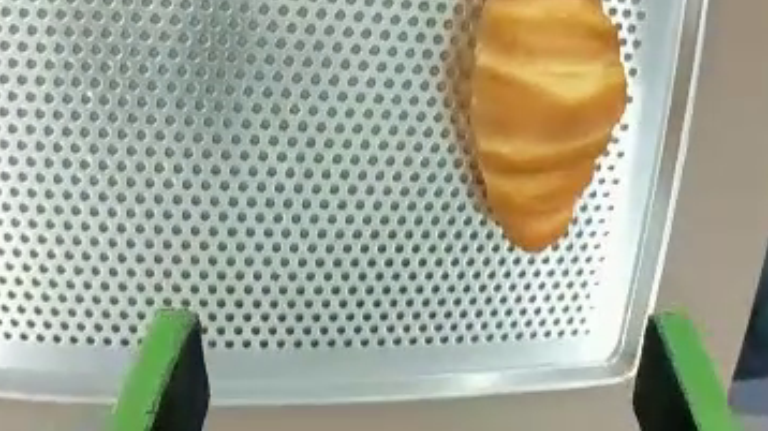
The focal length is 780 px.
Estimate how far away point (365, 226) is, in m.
0.350
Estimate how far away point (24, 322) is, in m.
0.317
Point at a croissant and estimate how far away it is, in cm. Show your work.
Pixel: (550, 86)
Endpoints: (470, 84), (625, 84)
Span in the image = 625 - 470 = 155 px
Real span ≈ 6.5 cm
Depth = focal length · real span / span in the image = 780 · 6.5 / 155 = 32.7 cm
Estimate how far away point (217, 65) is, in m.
0.317
